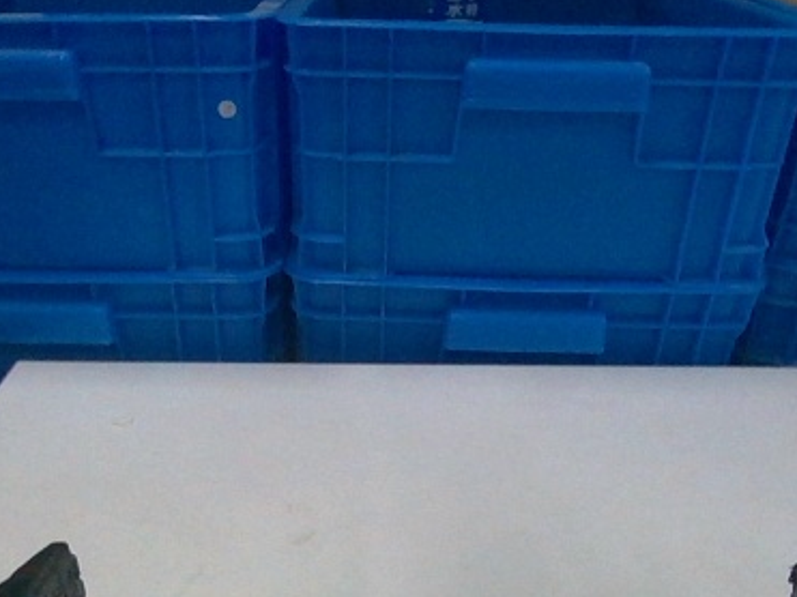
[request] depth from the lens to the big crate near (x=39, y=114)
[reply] 19.7 inches
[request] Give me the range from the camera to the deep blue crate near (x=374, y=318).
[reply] 22.8 inches
